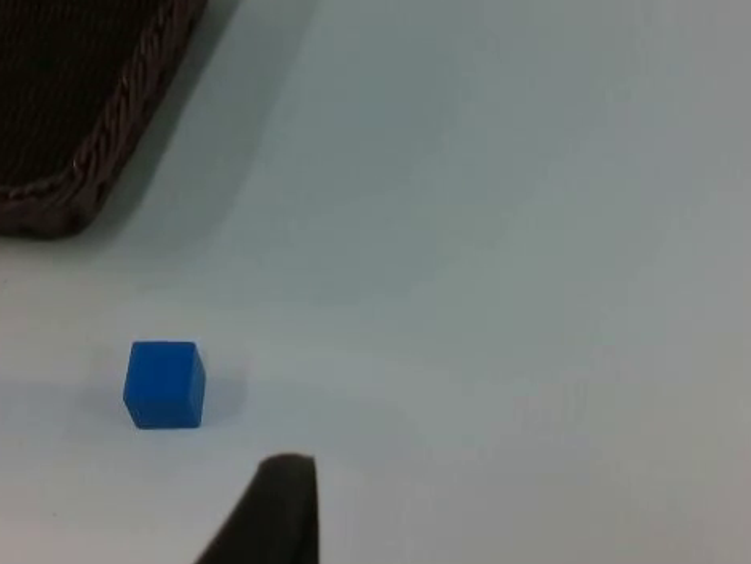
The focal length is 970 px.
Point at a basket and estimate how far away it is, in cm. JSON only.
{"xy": [160, 47], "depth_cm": 52.0}
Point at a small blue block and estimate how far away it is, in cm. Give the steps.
Location: (163, 384)
Edges: (164, 341), (164, 428)
Size in pixels = 428 - 341 = 87 px
Physical size ~ 4.1 cm
Depth = focal length * physical size / size in pixels = 970 * 4.1 / 87 = 45.7 cm
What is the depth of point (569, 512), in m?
0.42
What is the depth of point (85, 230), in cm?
52.6
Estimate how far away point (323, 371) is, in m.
0.47
